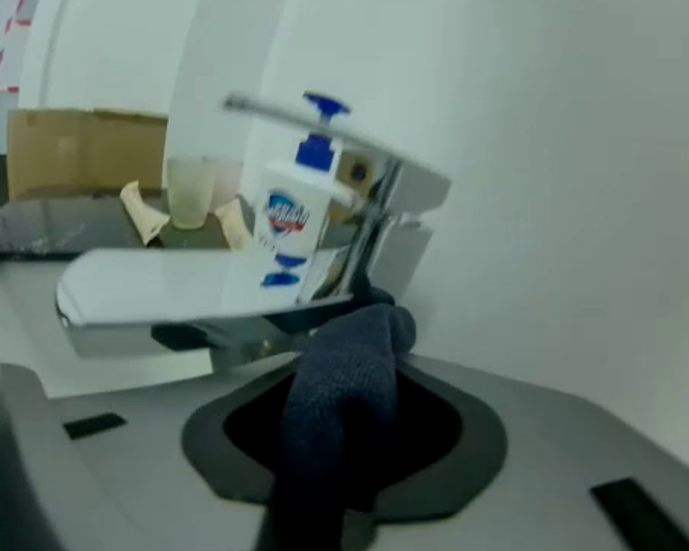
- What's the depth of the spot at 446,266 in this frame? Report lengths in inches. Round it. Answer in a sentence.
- In this image, the depth of the spot at 446,266 is roughly 6 inches.
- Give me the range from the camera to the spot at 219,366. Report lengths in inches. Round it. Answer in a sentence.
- Seen from the camera, the spot at 219,366 lies at a depth of 7 inches.
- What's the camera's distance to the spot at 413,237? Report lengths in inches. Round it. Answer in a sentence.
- From where the picture was taken, the spot at 413,237 is about 4 inches away.
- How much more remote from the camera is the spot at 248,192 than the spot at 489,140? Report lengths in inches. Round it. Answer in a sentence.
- The extra depth of the spot at 248,192 over the spot at 489,140 is 15 inches.
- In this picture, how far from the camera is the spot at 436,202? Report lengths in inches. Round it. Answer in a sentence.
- Relative to the camera, the spot at 436,202 sits at a depth of 4 inches.
